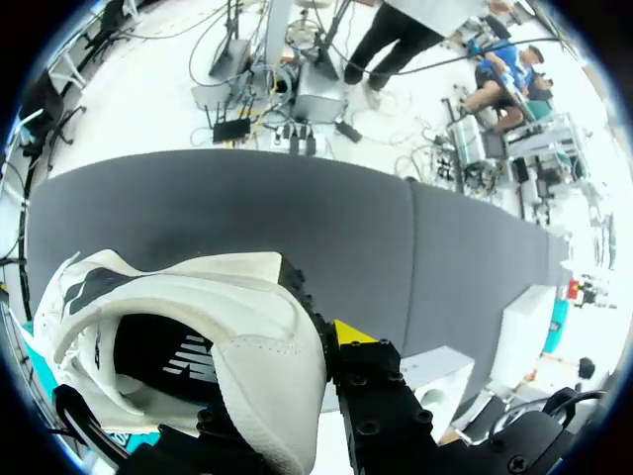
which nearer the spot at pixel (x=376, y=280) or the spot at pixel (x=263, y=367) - the spot at pixel (x=263, y=367)
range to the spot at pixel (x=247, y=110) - 88.9 centimetres
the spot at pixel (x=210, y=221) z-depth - 29.5 centimetres
